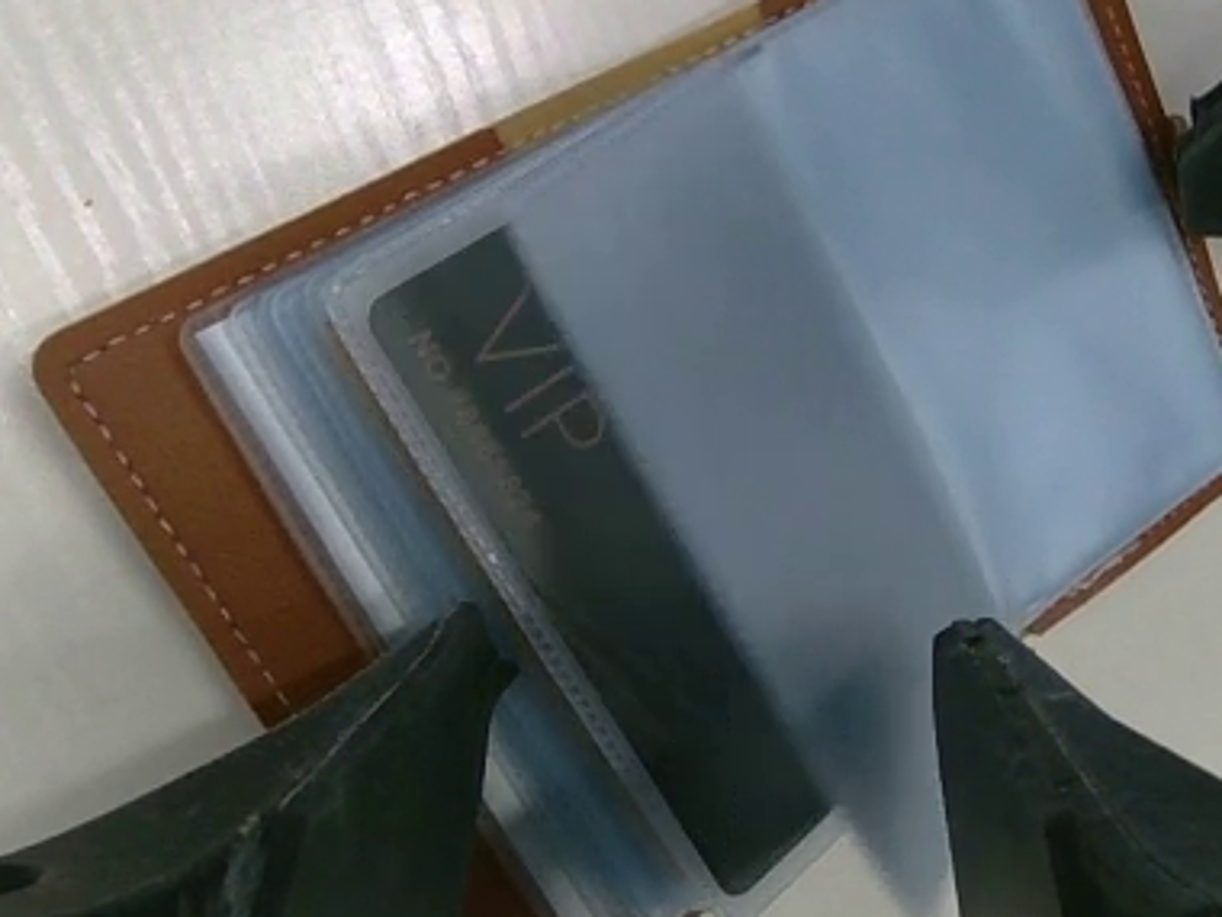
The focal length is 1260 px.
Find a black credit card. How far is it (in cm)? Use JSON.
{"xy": [467, 333], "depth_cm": 14.1}
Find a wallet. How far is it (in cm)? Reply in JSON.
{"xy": [902, 172], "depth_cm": 16.9}
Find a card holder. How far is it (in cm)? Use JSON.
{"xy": [117, 378], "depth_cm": 13.5}
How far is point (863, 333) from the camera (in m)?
0.17
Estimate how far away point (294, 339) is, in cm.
13.8
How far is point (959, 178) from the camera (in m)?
0.17
